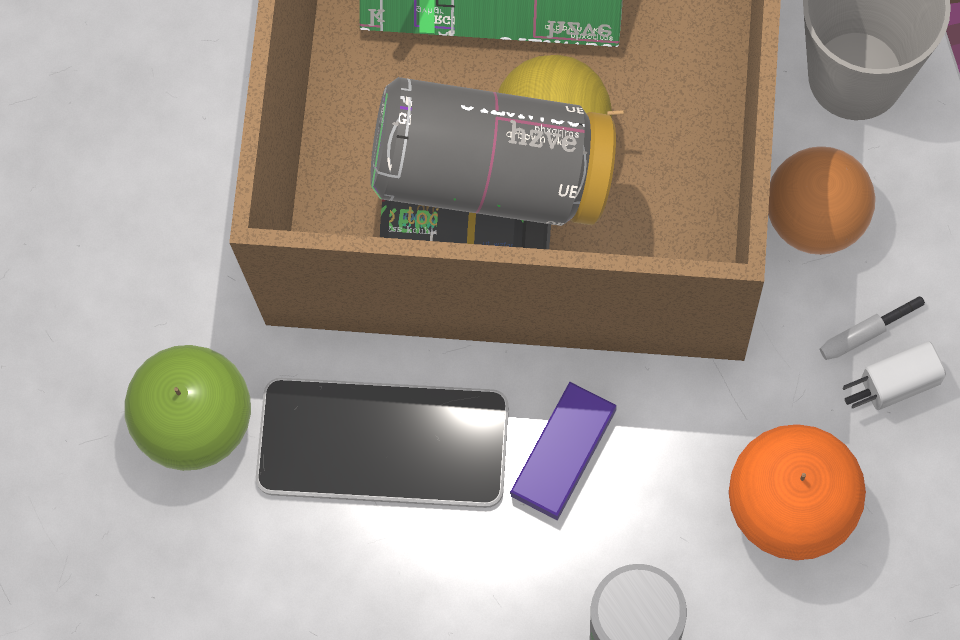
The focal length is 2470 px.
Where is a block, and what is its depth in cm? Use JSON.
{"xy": [563, 451], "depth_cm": 150.3}
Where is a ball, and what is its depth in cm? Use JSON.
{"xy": [821, 200], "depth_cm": 149.1}
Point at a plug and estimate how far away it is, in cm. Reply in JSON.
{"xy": [866, 330], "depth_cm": 152.2}
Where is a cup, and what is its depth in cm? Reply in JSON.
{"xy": [870, 47], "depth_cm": 158.2}
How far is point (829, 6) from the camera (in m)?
1.54
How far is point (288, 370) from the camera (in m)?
1.54
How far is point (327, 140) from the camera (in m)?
1.58
